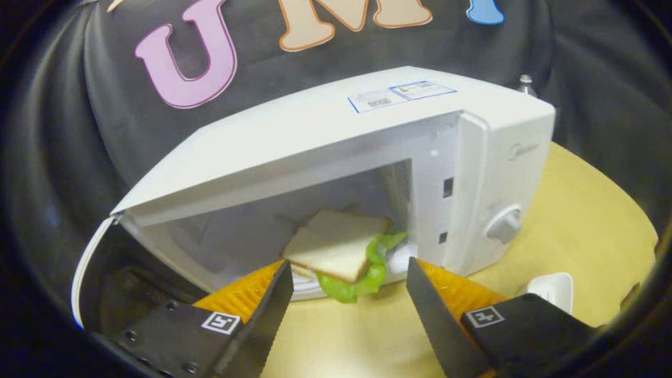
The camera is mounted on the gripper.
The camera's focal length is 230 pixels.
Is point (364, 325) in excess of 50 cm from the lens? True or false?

false

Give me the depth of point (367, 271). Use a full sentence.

Point (367, 271) has a depth from the camera of 23.6 cm.

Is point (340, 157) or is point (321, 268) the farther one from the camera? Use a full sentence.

Comparing point (340, 157) with point (321, 268), the object at greater depth is point (321, 268).

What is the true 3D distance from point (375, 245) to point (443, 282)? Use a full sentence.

The straight-line distance between point (375, 245) and point (443, 282) is 14.6 cm.

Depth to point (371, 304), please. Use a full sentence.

Point (371, 304) is at a depth of 27.1 cm.

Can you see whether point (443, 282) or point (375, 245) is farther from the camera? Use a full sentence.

Of point (443, 282) and point (375, 245), the one farther from the camera is point (375, 245).

